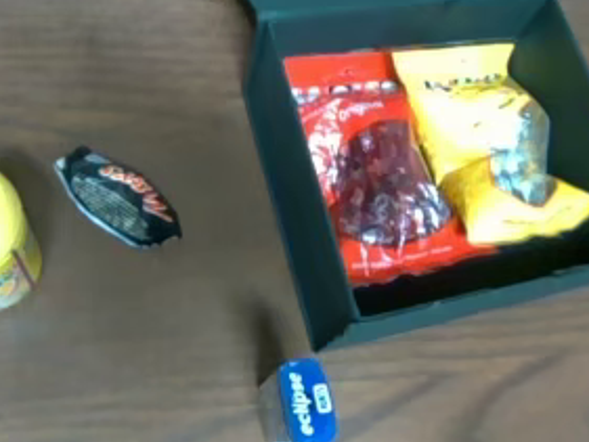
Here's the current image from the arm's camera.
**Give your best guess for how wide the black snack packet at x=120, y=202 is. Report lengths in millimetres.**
roughly 38mm

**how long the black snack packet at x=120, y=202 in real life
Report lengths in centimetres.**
roughly 7.8cm

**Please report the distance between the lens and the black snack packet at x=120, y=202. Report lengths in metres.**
roughly 0.396m

